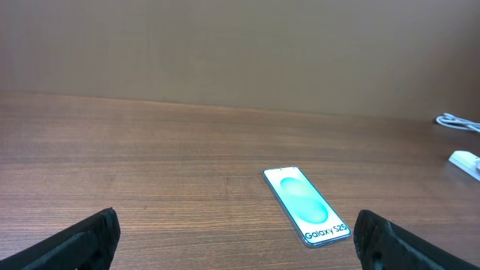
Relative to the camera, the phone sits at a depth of 12.5 inches.
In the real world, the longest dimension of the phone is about 5.6 inches.
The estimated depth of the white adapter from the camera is 20.9 inches.
